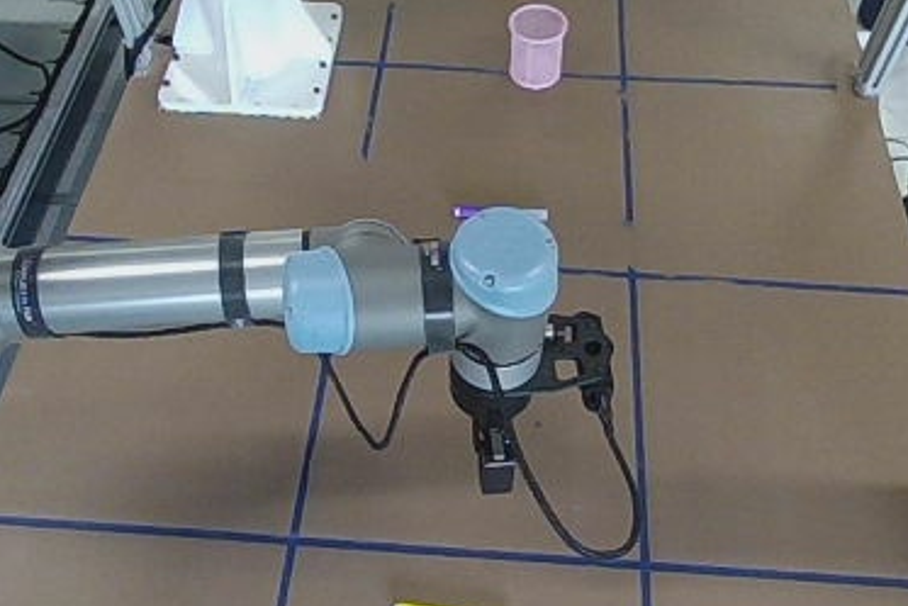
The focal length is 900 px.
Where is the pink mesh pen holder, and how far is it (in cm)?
(536, 47), 138.3 cm
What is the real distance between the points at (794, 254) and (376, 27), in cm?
78.1
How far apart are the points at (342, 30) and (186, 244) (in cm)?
88.3
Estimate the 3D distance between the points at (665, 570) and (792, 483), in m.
0.194
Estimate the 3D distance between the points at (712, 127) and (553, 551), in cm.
73.4
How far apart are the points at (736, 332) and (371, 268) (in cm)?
71.0
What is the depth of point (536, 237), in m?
0.619
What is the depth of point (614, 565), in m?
1.008
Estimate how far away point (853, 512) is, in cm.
104.5
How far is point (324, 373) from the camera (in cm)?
115.8
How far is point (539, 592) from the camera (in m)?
0.993
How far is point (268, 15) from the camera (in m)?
1.370
